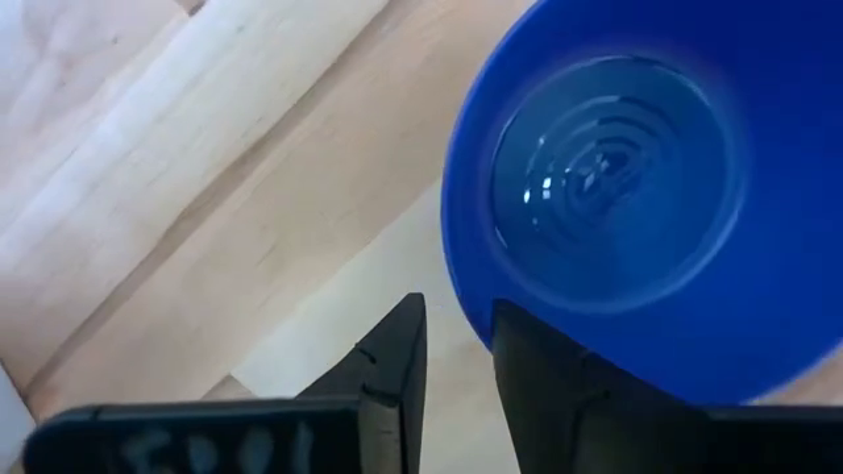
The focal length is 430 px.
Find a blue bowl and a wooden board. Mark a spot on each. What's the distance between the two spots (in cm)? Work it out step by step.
Blue bowl: at (642, 210), depth ≈ 14.3 cm
Wooden board: at (347, 165), depth ≈ 14.3 cm
Gap in the image plane ≈ 10.0 cm
Depth gap = 14.3 - 14.3 = 0.0 cm
Straight-line distance = √(gap in the image plane² + depth gap²) = √(10.0² + 0.0²) = 10.0 cm
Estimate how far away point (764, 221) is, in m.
0.133
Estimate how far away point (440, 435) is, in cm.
17.1
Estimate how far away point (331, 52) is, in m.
0.134
